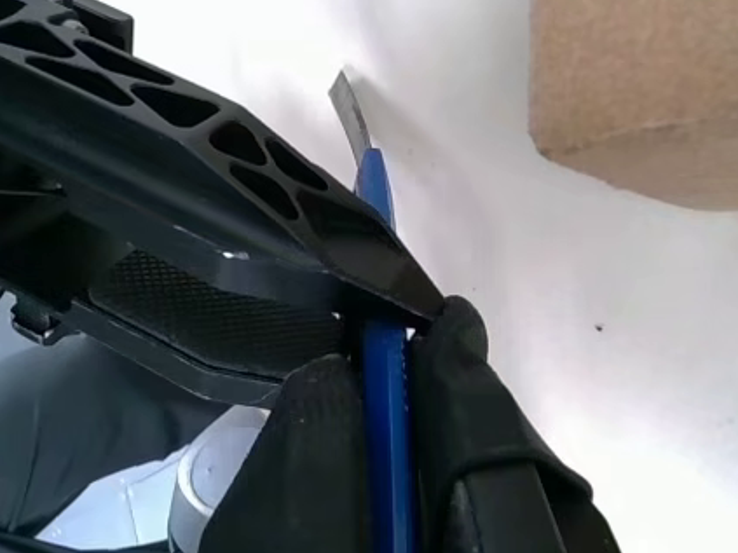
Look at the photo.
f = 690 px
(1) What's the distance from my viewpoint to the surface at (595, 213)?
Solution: Roughly 16 cm
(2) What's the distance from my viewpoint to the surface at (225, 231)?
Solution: Roughly 9 cm
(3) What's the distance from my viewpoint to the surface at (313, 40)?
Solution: Roughly 22 cm
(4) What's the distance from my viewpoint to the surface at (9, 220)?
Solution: Roughly 11 cm
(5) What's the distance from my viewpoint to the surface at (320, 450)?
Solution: Roughly 6 cm
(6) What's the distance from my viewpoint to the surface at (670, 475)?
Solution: Roughly 15 cm
